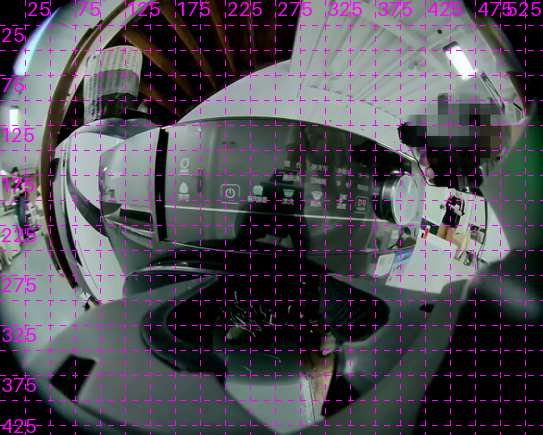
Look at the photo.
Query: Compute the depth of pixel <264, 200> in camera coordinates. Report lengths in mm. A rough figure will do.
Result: 121
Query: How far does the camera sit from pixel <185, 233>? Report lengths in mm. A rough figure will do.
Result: 128
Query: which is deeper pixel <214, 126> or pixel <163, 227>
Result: pixel <163, 227>
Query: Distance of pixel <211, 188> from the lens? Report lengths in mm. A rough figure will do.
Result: 117
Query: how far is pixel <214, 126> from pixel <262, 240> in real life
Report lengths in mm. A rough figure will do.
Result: 126
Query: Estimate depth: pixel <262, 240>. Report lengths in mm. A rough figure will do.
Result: 129
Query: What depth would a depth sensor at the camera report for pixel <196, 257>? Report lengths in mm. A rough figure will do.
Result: 134
